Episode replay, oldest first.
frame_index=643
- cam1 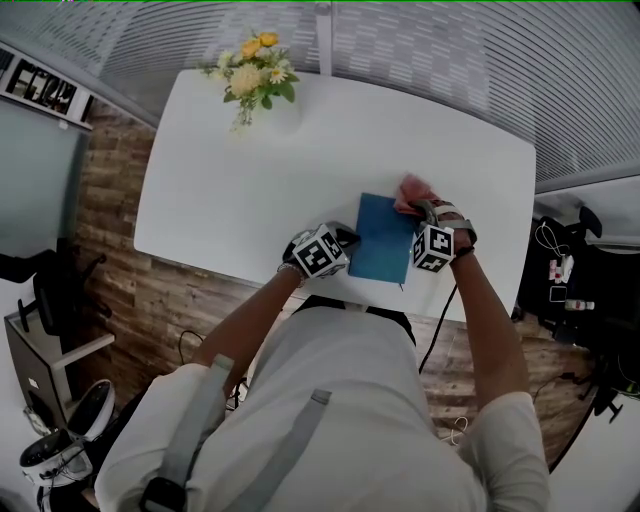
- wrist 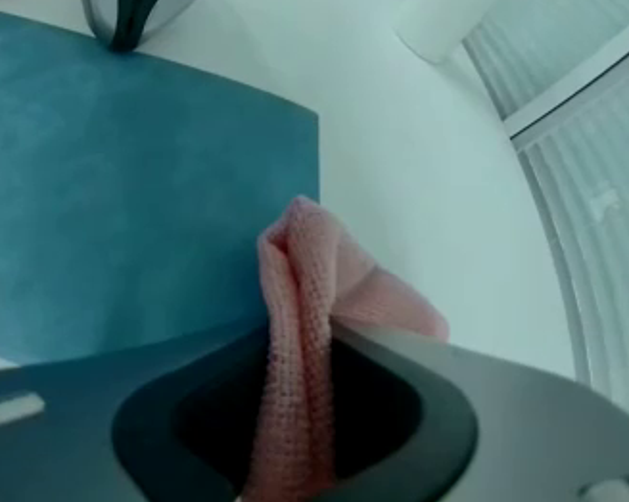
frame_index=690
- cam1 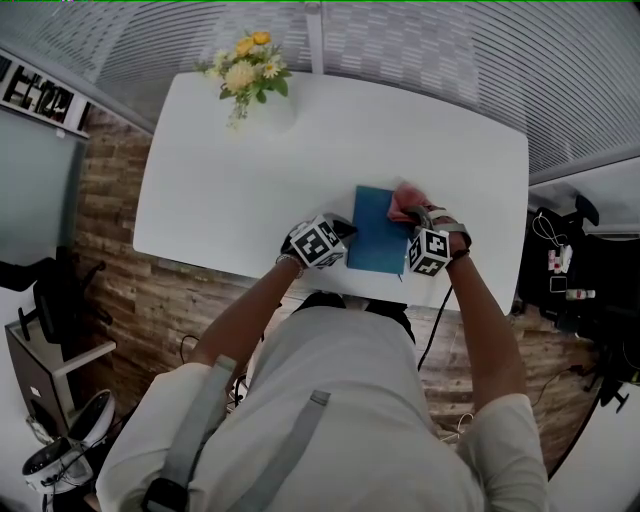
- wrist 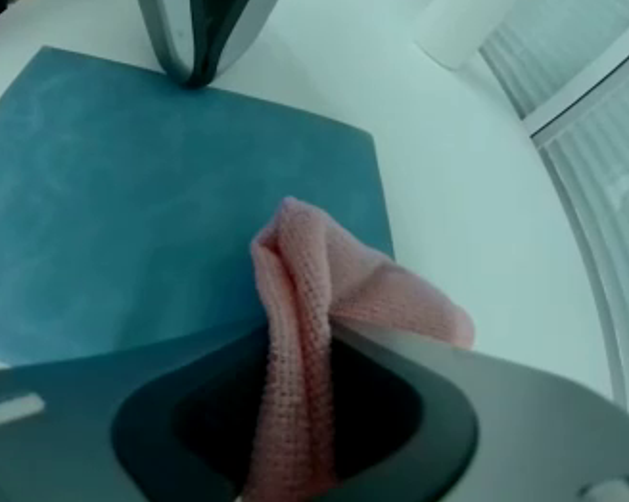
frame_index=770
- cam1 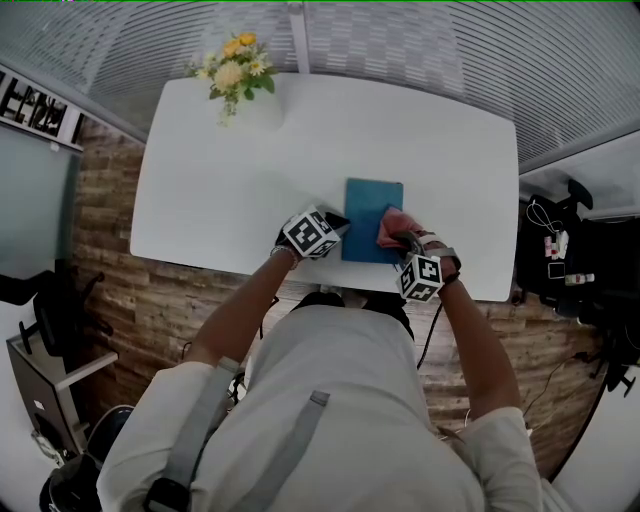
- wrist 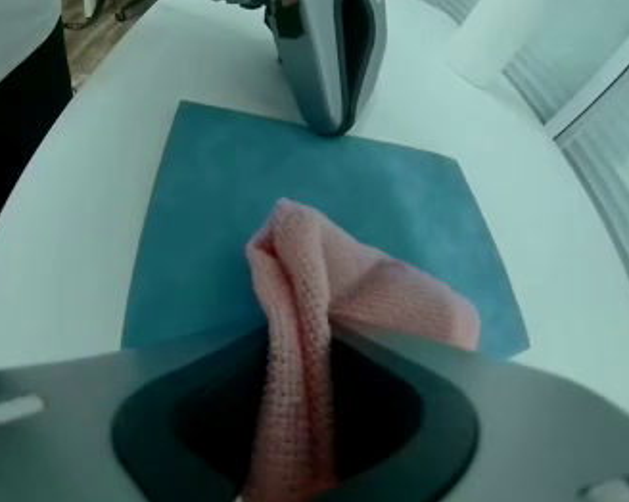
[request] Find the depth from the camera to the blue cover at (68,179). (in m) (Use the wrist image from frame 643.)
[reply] 0.087
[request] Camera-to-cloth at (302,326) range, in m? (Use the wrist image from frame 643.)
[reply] 0.106
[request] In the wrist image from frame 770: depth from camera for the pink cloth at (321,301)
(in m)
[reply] 0.102
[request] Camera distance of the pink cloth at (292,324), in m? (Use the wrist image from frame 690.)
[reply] 0.104
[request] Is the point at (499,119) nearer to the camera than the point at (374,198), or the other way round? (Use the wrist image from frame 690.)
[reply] point at (374,198)
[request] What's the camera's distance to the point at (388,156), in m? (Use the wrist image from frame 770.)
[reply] 0.187
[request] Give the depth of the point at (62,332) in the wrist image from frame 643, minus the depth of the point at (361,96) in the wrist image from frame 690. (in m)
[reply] -0.124
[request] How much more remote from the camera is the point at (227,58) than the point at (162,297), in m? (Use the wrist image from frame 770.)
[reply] 0.075
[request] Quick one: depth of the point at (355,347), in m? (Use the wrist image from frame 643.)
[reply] 0.090
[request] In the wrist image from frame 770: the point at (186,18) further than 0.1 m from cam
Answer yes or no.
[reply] yes
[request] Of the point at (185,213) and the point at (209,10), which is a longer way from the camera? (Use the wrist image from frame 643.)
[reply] point at (209,10)
